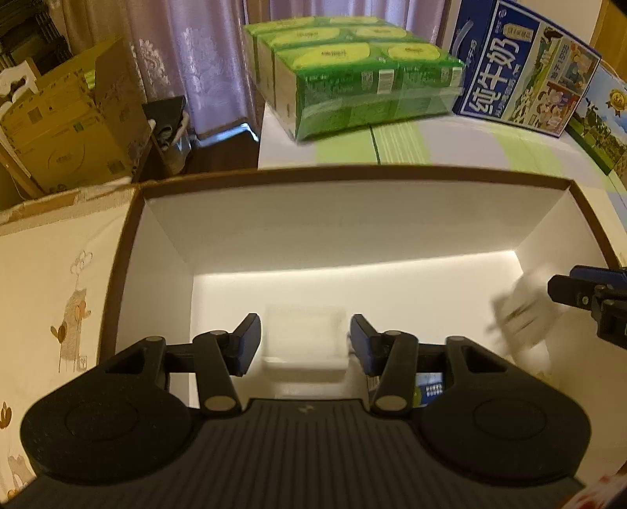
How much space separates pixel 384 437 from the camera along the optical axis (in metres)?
0.049

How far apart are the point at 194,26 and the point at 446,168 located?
1358 mm

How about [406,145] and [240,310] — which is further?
[406,145]

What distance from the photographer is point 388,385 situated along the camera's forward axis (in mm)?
67

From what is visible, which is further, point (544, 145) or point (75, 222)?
point (75, 222)

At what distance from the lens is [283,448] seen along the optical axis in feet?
0.154

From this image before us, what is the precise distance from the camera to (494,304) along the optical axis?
0.775ft

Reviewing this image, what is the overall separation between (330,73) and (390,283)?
0.224 metres

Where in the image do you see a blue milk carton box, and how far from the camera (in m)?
(525, 66), 0.291 m

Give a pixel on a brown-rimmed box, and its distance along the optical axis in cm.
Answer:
(352, 172), 16.4 cm

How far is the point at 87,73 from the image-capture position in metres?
0.475

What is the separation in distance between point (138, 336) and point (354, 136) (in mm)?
327

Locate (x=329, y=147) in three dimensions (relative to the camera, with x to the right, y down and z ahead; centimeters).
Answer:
(2.7, -12.4, 34.1)

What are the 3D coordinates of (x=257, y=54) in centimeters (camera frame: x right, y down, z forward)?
(-7.2, -28.2, 35.2)

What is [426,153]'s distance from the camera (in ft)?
1.126

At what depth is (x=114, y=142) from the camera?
65.7 centimetres

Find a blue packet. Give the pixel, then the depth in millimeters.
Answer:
(429, 389), 162 millimeters

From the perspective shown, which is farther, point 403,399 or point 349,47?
point 349,47

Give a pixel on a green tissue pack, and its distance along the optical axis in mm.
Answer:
(352, 74), 279 mm

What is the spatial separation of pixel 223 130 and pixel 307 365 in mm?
1547

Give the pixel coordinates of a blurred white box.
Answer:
(303, 338)

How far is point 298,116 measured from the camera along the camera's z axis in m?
0.304
